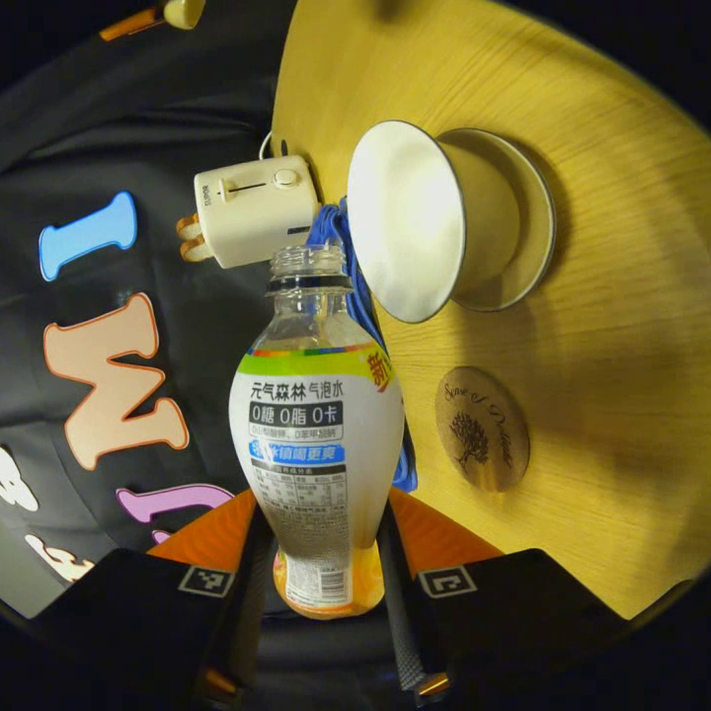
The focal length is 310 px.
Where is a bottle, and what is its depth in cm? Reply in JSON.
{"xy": [316, 393], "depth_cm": 8.1}
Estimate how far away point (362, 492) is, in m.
0.087
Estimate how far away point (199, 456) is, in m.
0.609
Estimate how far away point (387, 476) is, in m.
0.093
